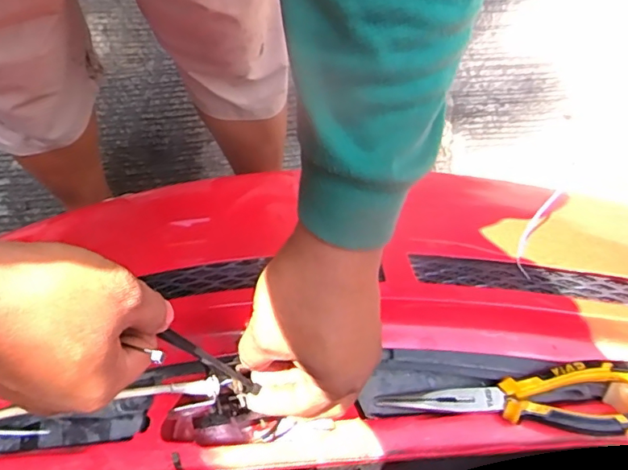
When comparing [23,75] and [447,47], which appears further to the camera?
[23,75]

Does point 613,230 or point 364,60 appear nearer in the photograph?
point 364,60

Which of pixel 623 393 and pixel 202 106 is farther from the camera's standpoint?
pixel 202 106

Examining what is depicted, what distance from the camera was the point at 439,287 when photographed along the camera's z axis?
45.7cm

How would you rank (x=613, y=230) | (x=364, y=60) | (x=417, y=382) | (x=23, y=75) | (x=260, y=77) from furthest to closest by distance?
(x=613, y=230), (x=260, y=77), (x=23, y=75), (x=417, y=382), (x=364, y=60)

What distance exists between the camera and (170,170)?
1.079 m

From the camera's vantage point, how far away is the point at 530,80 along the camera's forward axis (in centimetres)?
111.6

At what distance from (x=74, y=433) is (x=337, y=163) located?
0.352 metres

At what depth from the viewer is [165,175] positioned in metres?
1.073

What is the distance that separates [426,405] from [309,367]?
0.172m

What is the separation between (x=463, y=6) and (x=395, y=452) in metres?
0.313

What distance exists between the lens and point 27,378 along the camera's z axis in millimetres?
245

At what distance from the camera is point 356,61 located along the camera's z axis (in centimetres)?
24.5

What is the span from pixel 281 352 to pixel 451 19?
19.7cm

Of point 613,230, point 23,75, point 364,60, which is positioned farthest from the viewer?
point 613,230

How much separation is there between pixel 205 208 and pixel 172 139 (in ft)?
1.211

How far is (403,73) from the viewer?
0.790 ft

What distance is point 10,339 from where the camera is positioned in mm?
227

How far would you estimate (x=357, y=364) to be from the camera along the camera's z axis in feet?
1.006

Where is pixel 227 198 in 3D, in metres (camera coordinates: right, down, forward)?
(-0.127, -0.054, 0.765)

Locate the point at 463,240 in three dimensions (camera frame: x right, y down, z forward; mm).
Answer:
(190, 7, 671)

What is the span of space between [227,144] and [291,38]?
54.4 centimetres

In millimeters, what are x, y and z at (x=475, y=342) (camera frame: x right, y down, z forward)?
(135, 90, 445)
